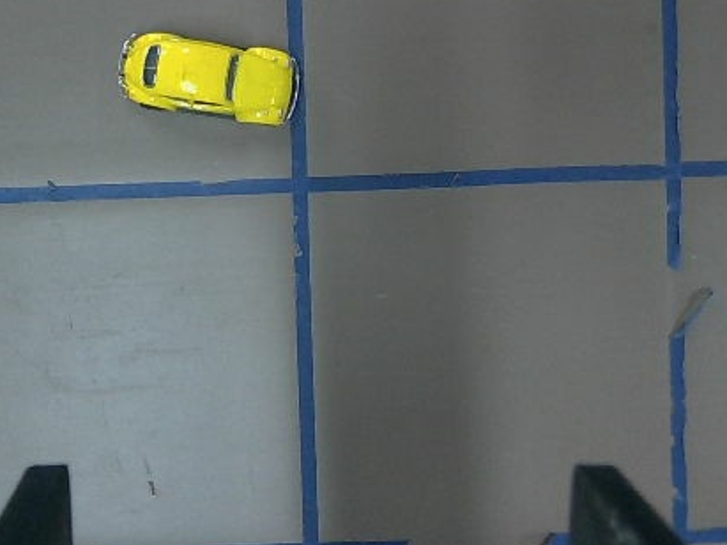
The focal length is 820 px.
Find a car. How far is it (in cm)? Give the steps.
Pixel: (168, 71)
Endpoints: (119, 66), (296, 90)
Span in the image = √((296 − 119)² + (90 − 66)²) = 179 px
Physical span ≈ 11.1 cm
Distance from the camera = focal length × physical span / span in the image = 820 × 11.1 / 179 = 50.8 cm
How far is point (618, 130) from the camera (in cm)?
52.8
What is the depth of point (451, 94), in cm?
52.9
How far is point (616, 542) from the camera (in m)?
0.127
